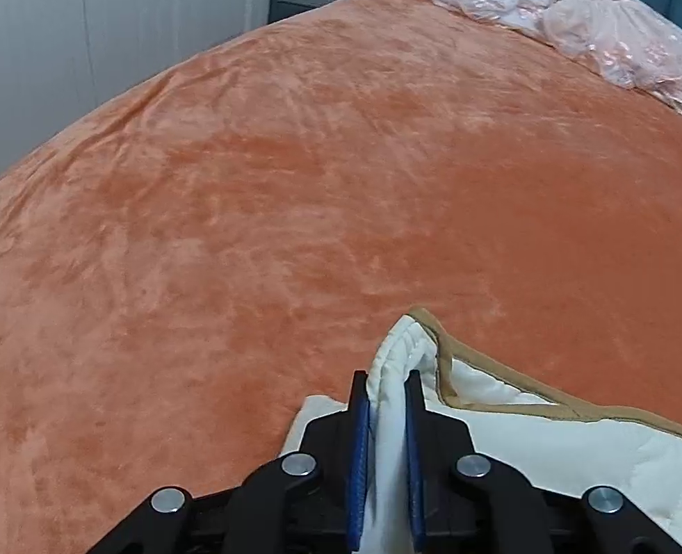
What's the distance from my viewpoint to the spot at pixel column 366, row 116?
a. 0.317 meters b. 0.626 meters c. 0.226 meters d. 0.446 meters
d
What's the distance from my viewpoint to the spot at pixel column 512, row 318?
a. 0.466 meters b. 0.289 meters
b
What's the distance from my viewpoint to the spot at pixel column 507, row 258?
a. 1.169 meters b. 0.330 meters c. 0.767 meters d. 0.503 meters
b
What's the distance from my viewpoint to the spot at pixel column 277, row 238?
a. 0.307 meters b. 0.623 meters c. 2.559 meters d. 1.262 meters
a
